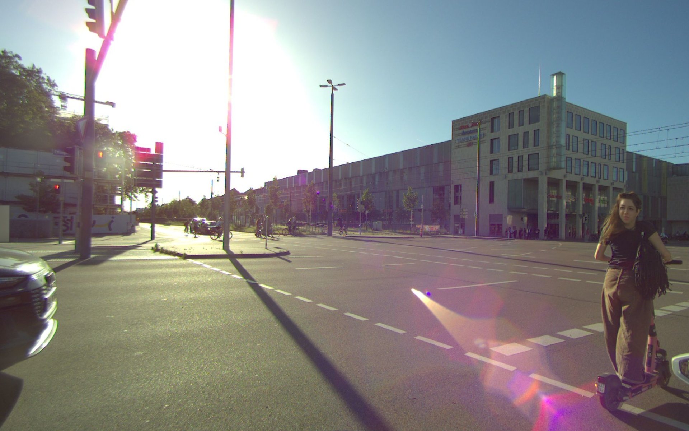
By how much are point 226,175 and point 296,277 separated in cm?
744

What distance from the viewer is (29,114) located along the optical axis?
4567 centimetres

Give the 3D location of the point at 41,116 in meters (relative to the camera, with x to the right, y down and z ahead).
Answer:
(-38.20, -12.21, 44.18)

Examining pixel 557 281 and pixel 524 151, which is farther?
pixel 524 151

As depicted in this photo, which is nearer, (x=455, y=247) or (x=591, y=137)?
(x=455, y=247)

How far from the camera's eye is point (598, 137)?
205 feet

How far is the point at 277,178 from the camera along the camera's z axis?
155ft

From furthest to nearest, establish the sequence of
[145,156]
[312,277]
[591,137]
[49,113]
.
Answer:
[591,137] → [49,113] → [145,156] → [312,277]

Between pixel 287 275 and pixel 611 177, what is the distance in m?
75.8

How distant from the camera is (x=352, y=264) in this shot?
35.1ft

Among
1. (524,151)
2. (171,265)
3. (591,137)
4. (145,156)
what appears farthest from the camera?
(591,137)

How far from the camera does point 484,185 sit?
202 ft

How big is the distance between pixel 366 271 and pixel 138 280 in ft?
17.3

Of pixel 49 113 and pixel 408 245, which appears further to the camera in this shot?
pixel 49 113

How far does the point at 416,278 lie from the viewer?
8.71 metres

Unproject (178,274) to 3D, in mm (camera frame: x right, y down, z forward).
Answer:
(-3823, 1240, 8011)

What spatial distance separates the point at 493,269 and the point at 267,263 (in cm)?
664

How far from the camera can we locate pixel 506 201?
5816 centimetres

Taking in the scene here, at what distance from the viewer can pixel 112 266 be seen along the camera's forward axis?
343 inches

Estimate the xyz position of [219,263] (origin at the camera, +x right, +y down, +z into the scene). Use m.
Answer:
(-3.61, 1.23, 9.94)

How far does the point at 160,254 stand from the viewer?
11.3m

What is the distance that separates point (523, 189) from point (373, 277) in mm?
55756

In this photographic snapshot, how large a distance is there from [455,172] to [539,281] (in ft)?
200
